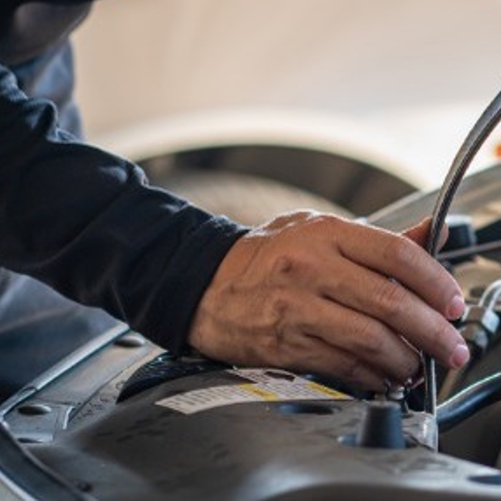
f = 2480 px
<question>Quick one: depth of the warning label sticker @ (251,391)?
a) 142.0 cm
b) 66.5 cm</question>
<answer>a)</answer>
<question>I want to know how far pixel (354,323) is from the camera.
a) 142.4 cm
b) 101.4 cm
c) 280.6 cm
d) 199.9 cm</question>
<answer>a)</answer>
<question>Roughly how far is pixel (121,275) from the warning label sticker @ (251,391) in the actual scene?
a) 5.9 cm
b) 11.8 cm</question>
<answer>b)</answer>
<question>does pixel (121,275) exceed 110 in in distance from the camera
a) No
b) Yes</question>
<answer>a)</answer>
